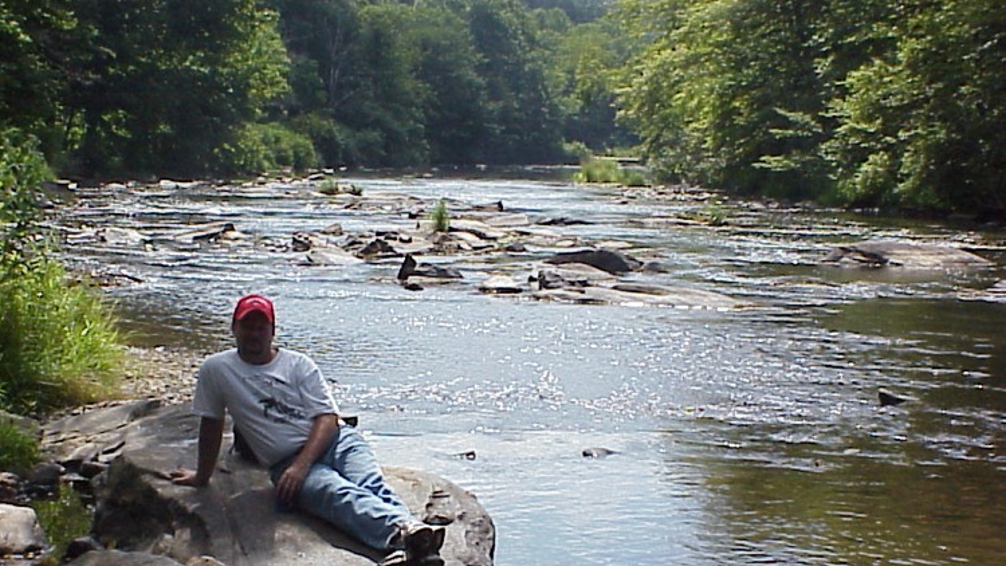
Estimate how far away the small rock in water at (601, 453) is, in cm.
930.5
